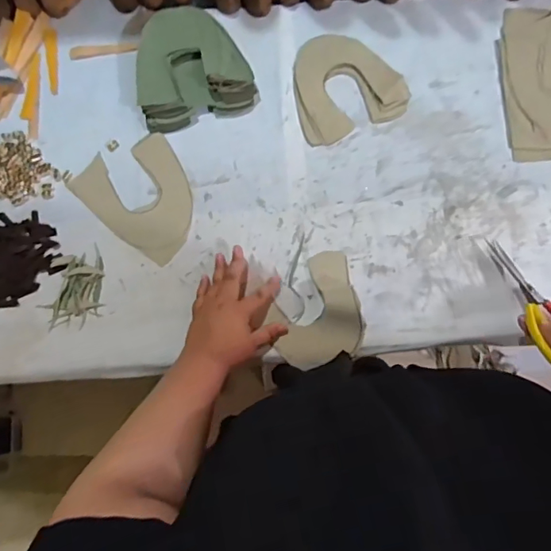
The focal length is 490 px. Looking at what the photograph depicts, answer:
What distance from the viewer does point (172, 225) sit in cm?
72.1

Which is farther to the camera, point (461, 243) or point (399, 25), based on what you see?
point (399, 25)

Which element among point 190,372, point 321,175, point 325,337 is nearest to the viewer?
point 190,372

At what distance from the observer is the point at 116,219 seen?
725mm

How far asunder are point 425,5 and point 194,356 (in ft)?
2.186

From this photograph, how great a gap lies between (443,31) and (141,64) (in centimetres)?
47.6

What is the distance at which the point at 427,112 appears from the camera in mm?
755

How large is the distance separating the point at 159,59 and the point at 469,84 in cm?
47.7

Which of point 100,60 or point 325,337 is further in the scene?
point 100,60

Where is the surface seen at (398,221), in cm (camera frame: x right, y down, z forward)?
(17.8, -7.9, 71.2)

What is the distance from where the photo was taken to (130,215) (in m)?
0.726

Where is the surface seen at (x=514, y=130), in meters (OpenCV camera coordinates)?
(0.358, -0.218, 0.740)

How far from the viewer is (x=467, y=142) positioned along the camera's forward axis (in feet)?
2.433

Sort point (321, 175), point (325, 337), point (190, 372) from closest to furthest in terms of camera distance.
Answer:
point (190, 372) < point (325, 337) < point (321, 175)

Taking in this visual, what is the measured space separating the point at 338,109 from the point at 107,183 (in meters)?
0.369

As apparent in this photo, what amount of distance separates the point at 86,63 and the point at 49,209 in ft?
0.851

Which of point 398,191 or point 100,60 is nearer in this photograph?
point 398,191

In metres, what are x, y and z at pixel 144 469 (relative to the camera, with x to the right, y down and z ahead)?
(-0.112, 0.166, 0.421)

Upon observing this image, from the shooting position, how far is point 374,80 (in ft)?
2.498

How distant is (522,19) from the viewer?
0.782 meters

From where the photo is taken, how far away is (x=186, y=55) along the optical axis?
29.89 inches

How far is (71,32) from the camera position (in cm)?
80.9

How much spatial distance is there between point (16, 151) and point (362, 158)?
1.739 feet
